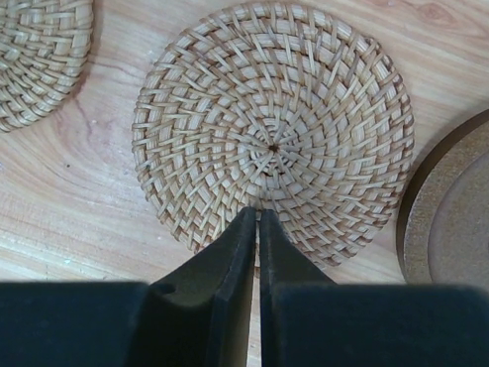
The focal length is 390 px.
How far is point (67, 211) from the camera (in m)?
0.161
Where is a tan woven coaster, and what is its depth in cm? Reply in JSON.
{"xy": [271, 106], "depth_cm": 14.1}
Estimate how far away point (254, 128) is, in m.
0.144
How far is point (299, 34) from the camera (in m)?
0.135
